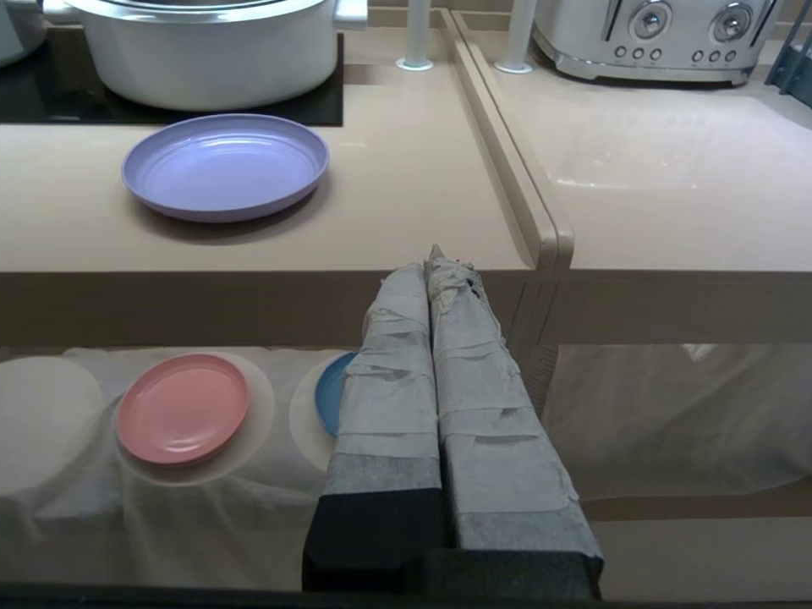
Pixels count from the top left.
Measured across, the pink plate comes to 196 mm.
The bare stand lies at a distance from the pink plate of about 258 mm.
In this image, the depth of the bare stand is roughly 807 mm.
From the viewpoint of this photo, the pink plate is 829 mm away.
